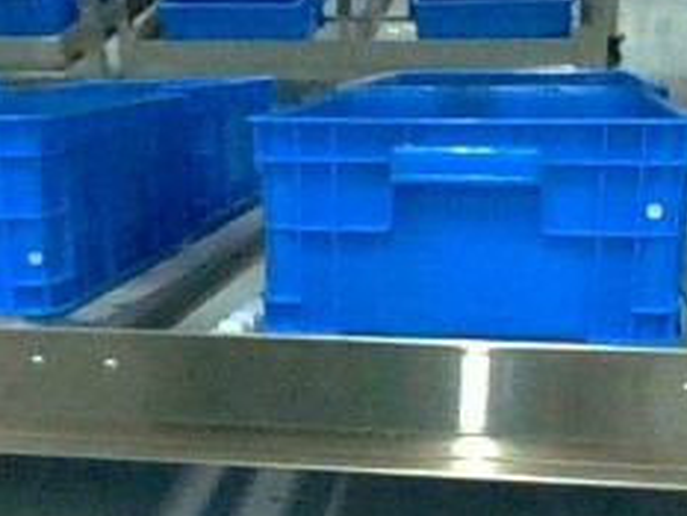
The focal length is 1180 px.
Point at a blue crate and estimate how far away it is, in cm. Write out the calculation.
Pixel: (464, 204)
Edge pixels: (267, 197), (685, 212)
Apparent size = sqrt((685 - 267)^2 + (212 - 197)^2) = 418 px
Real size ≈ 29.1 cm
Depth = focal length * real size / apparent size = 1180 * 29.1 / 418 = 82.1 cm
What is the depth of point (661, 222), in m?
0.812
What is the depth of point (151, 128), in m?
1.193
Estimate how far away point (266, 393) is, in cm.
82.5
